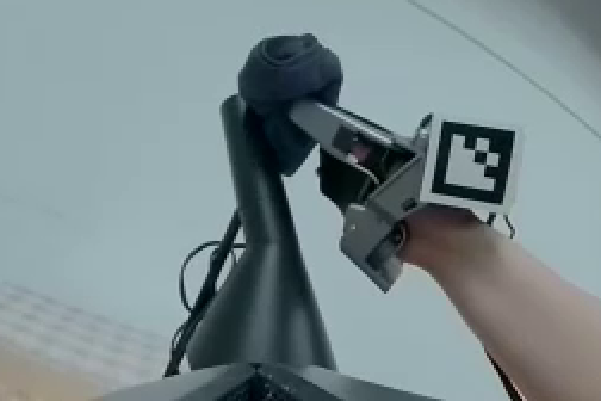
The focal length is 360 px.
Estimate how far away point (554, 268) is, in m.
1.35
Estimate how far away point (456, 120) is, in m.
0.23
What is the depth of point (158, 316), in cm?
101.9
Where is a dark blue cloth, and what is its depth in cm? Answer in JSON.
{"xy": [284, 68], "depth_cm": 30.8}
